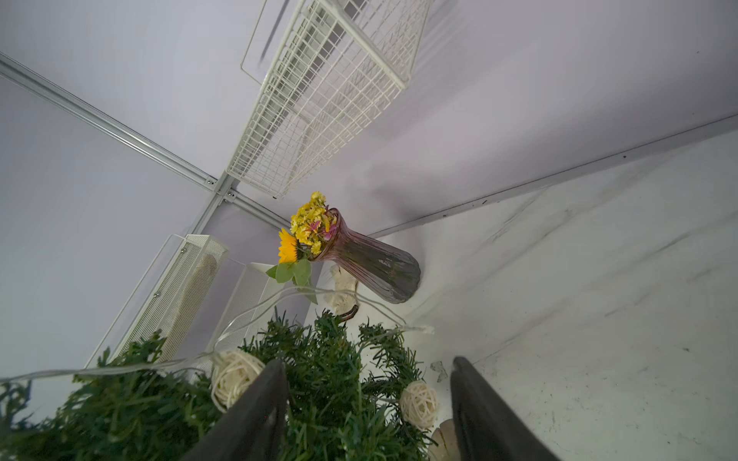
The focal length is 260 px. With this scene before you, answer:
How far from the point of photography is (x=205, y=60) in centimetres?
42.4

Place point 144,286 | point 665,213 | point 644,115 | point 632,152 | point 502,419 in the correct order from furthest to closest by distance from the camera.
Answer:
1. point 144,286
2. point 632,152
3. point 644,115
4. point 665,213
5. point 502,419

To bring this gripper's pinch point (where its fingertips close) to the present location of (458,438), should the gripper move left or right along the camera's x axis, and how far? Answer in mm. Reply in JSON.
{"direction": "right", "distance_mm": 32}

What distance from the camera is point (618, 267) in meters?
0.30

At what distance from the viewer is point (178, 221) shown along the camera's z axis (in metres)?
0.71

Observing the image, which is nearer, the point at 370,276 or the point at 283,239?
the point at 283,239

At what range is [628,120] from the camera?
328mm

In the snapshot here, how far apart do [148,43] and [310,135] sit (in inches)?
12.03

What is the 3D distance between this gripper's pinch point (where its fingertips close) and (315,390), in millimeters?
100

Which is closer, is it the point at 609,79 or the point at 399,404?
the point at 399,404

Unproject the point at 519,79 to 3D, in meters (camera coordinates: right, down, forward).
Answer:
(0.195, -0.171, 0.325)

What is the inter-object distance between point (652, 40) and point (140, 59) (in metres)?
0.73

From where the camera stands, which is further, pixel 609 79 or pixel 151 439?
pixel 609 79

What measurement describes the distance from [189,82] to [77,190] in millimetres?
411

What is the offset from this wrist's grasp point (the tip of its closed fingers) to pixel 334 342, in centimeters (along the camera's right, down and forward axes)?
(-2.4, 3.5, 10.7)

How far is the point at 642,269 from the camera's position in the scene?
0.921 ft

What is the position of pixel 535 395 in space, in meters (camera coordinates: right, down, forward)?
(0.200, 0.187, 0.303)

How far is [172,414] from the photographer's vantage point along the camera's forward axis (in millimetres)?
132

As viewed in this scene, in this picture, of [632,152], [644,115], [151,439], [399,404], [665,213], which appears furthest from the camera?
[632,152]

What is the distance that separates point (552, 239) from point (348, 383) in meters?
0.34

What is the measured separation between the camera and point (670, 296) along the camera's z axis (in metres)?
0.26

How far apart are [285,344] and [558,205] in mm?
409

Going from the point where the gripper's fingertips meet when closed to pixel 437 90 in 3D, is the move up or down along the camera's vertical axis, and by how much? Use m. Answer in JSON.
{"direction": "up", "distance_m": 0.229}

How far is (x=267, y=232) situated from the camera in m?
0.86

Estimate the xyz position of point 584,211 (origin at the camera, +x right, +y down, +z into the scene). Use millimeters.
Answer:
(299, -17, 350)

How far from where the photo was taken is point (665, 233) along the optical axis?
0.28m

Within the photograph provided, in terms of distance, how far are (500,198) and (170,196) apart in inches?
32.31
